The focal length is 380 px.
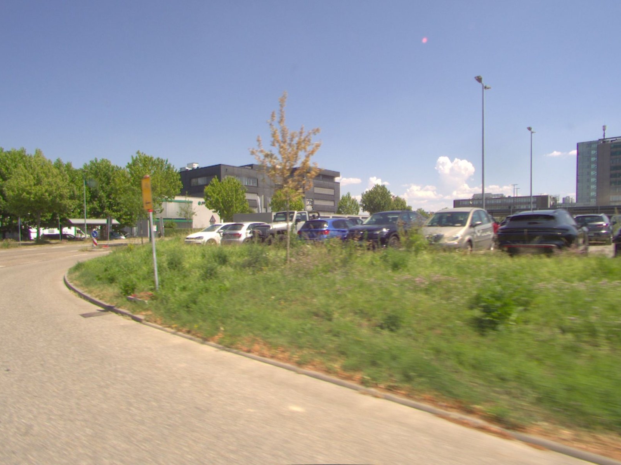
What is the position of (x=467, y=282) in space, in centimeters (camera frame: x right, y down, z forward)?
(297, 90, 703)

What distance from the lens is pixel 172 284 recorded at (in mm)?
7970

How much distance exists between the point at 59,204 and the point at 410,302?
4502 centimetres

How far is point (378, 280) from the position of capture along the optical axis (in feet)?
26.4

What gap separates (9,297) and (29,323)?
4.24 m

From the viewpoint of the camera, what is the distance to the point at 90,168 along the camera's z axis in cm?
5550

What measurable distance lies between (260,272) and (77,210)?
5079 centimetres

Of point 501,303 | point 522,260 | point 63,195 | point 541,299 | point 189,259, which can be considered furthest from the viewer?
point 63,195

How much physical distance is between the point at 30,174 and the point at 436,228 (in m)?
42.8

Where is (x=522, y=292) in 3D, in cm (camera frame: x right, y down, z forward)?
(329, 89, 574)

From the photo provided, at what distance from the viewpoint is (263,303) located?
22.8 feet

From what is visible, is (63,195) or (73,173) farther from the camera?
(73,173)

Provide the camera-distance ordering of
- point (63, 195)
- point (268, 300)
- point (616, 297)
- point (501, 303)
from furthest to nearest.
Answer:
point (63, 195) > point (268, 300) > point (616, 297) > point (501, 303)

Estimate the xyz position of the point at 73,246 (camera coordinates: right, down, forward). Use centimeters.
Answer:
(-2269, 133, 3768)

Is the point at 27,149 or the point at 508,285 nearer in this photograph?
the point at 508,285

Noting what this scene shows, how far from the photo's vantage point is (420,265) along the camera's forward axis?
9.08 meters

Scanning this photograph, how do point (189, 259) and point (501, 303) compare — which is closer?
point (501, 303)

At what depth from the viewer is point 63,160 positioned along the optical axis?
51868 mm

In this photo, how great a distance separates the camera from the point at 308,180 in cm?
992

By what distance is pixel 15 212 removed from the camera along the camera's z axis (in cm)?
4841

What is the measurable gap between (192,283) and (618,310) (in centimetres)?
765

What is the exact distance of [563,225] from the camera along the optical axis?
9345 millimetres

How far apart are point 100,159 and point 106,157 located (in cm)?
101
